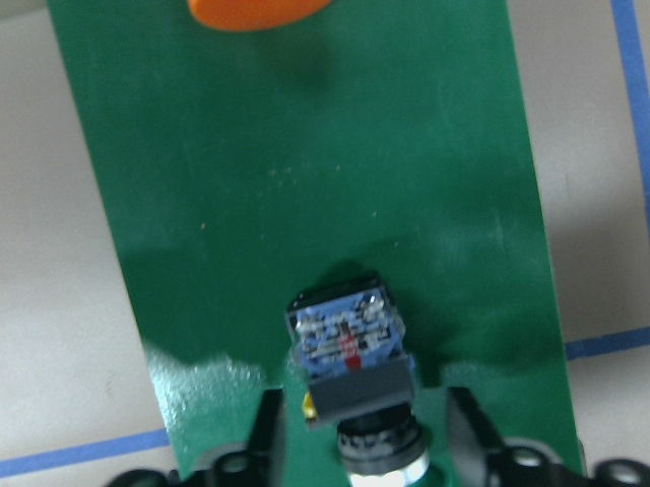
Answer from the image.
Estimate the distance between the camera and the spot at pixel (124, 237). Measure in millimeters. Roughly is fine. Write numbers in words.

one hundred sixty-six millimetres

How far is the spot at pixel (592, 347) from me, looking through this camera? Measure in millimeters. Roughly is fine. Write numbers in words.

two hundred forty-two millimetres

What depth would a depth sensor at the camera report for the spot at pixel (209, 305)? Measure in millimeters. Roughly is fine. Write numbers in words.

one hundred sixty-nine millimetres

